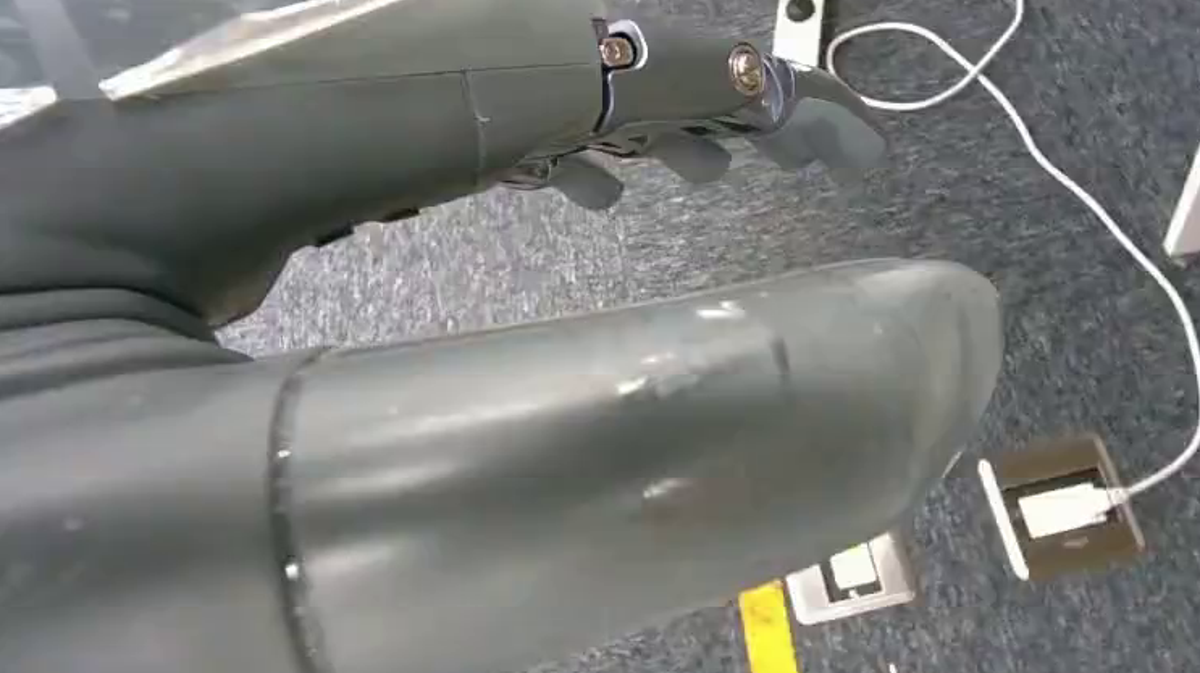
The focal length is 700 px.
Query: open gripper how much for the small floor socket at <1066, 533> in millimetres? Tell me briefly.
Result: The small floor socket at <1066, 533> is roughly 107 millimeters across.
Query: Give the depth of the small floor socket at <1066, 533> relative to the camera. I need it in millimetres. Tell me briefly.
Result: The small floor socket at <1066, 533> is at a depth of 655 millimeters.
